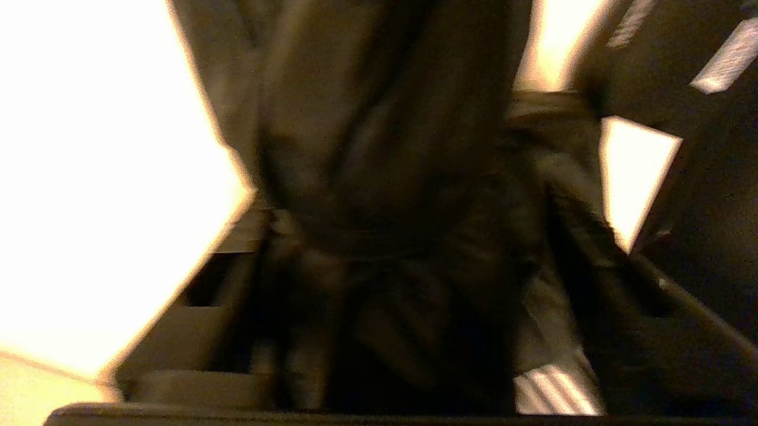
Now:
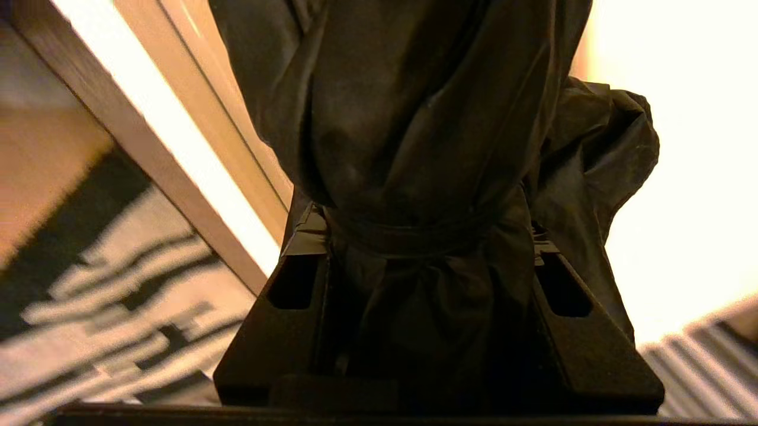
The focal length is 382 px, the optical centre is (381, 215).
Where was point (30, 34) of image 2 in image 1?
out of view
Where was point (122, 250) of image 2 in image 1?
out of view
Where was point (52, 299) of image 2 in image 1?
out of view
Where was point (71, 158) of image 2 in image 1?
out of view
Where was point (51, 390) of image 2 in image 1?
out of view
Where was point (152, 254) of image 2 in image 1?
out of view
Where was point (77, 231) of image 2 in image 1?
out of view
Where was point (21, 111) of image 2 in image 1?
out of view
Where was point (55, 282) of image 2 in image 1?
out of view
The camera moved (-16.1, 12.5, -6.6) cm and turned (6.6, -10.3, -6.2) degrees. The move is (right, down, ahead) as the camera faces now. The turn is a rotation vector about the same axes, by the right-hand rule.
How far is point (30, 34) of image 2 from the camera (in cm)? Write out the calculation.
Match in image 1: out of view, so can't triangulate
Depth ≈ 48.9 cm
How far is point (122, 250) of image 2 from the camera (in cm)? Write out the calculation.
Match in image 1: out of view, so can't triangulate
Depth ≈ 69.6 cm
